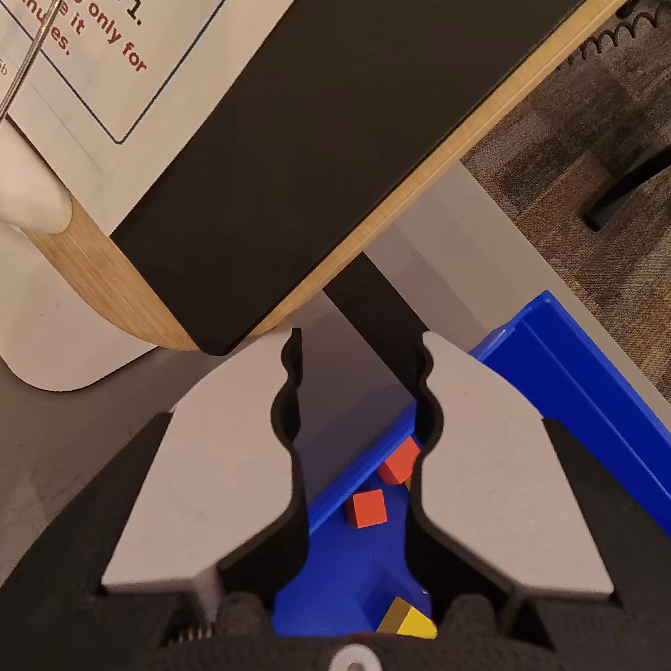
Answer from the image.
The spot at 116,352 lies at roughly 28cm from the camera.
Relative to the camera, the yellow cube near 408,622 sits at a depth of 25cm.
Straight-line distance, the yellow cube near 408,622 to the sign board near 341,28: 28cm.
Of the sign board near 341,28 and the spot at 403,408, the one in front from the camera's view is the sign board near 341,28.
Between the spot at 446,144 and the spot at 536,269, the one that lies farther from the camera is the spot at 536,269.
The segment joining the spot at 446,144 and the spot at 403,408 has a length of 24cm.
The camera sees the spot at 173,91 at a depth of 11cm.
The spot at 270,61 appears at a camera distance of 10cm.
